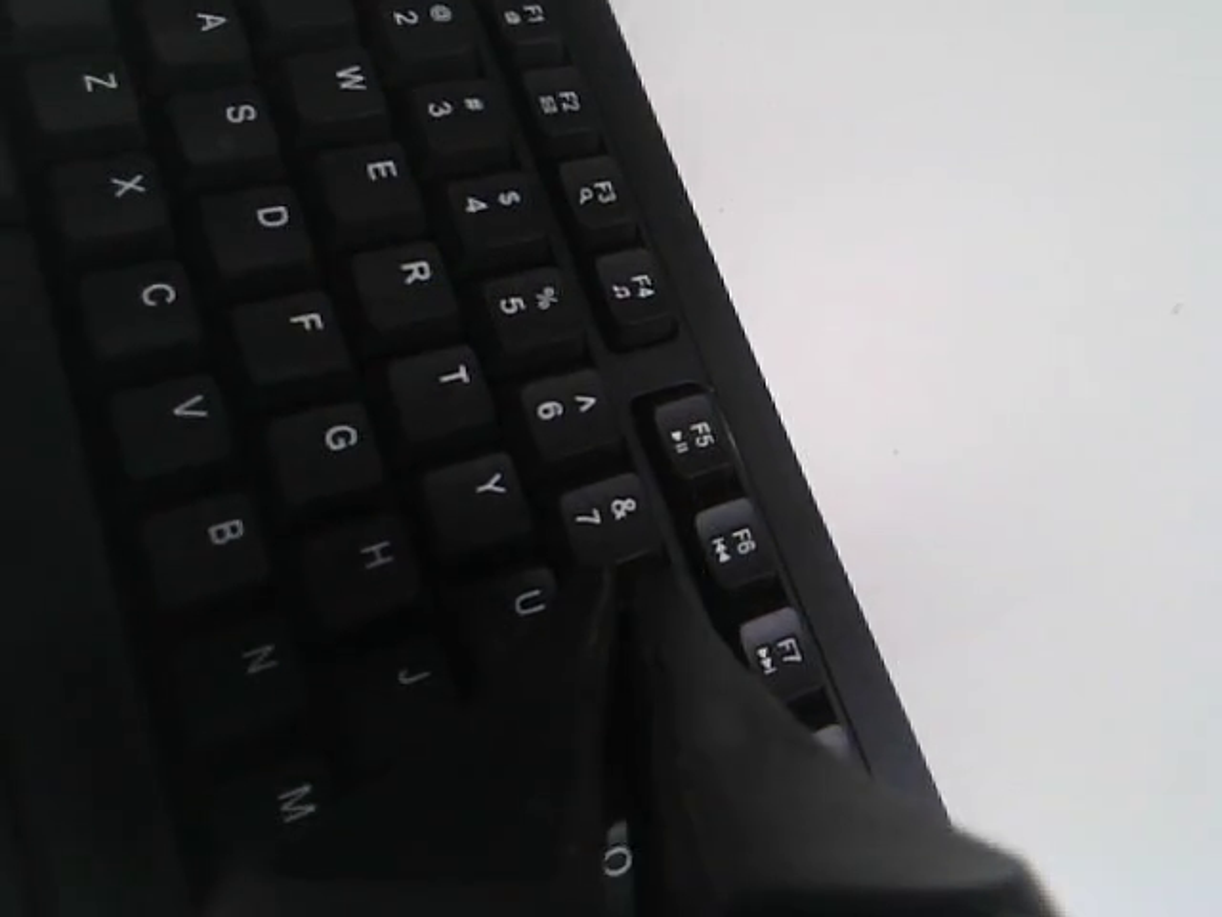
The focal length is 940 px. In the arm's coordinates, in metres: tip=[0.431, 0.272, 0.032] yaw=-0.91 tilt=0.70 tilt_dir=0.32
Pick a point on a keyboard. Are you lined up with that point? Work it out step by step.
Keyboard: pixel (375, 354)
Going straight down, the gripper lands at: (573, 687)
Gap right in the picture ≈ -0.033 m
Gap up in the picture ≈ 0.051 m
Picture right, in the arm's axes = (cos(yaw), sin(yaw)) = (cos(-0.91), sin(-0.91)) = (0.614, -0.790)
Picture up, in the arm's axes = (-sin(yaw), cos(yaw)) = (0.790, 0.614)
Move = gap right × picture right + gap up × picture up = -0.033 × (0.614, -0.790) + 0.051 × (0.790, 0.614) = (0.020, 0.057) m
Goal = tip + move = (0.431, 0.272) + (0.020, 0.057) = (0.451, 0.329) m
Distance to move = √(0.020² + 0.057²) = 0.060 m
Lined up (within 0.02 m)? 0.060 ≥ 0.02, so no
